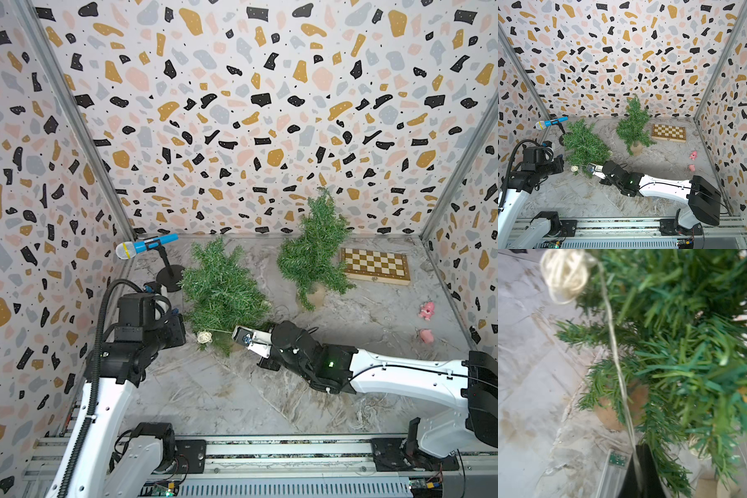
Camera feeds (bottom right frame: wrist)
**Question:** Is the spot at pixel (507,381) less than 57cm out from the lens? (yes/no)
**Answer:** Yes

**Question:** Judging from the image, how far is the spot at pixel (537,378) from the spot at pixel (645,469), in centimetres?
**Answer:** About 25.4cm apart.

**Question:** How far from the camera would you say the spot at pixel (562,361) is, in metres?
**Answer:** 0.296m.

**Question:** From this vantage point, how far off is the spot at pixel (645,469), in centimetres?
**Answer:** Approximately 7.0cm.

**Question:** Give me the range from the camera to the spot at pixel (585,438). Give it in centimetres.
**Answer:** It's roughly 25.1cm from the lens.

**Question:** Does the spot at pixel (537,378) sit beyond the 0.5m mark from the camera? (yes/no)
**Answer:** No

